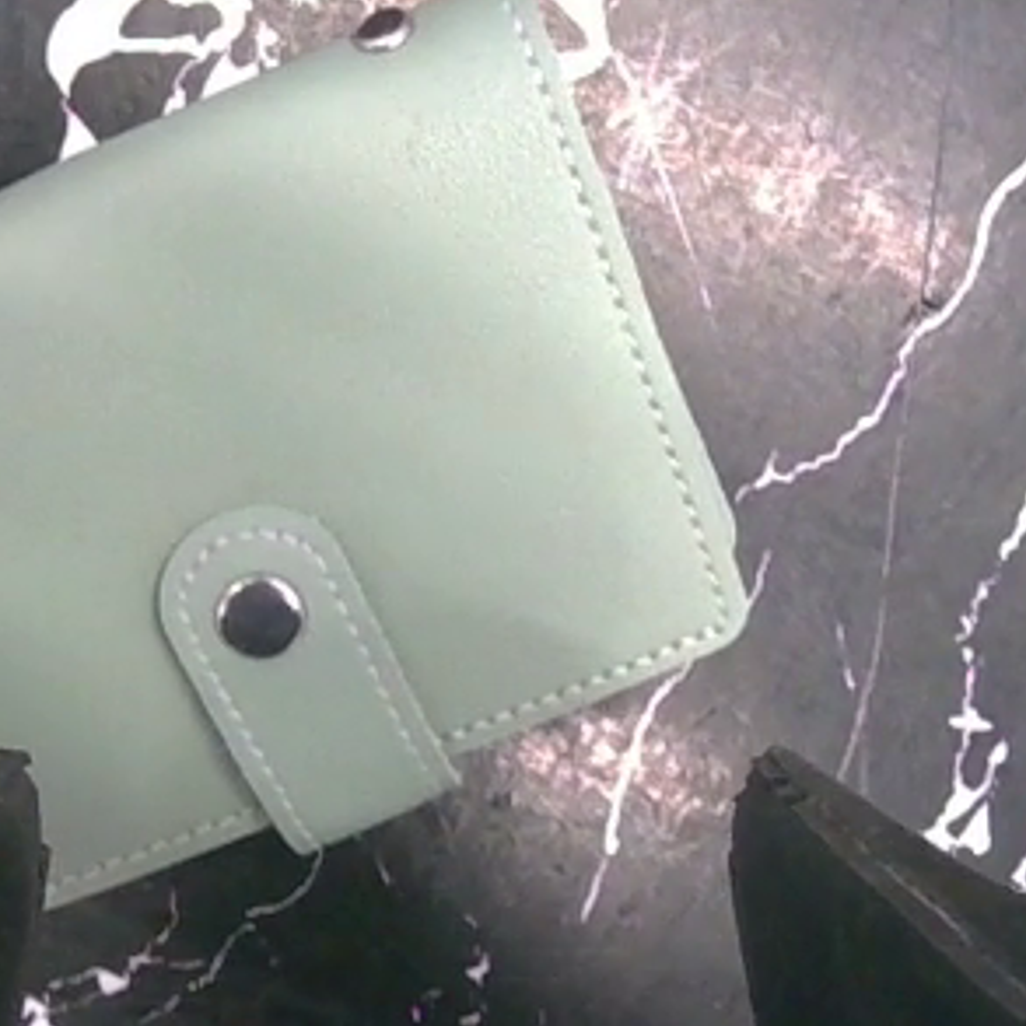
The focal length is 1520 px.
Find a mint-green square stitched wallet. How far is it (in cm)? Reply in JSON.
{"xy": [208, 484], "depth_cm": 17.5}
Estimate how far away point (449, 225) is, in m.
0.171
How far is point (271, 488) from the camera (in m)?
0.176
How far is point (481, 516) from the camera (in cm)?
17.8
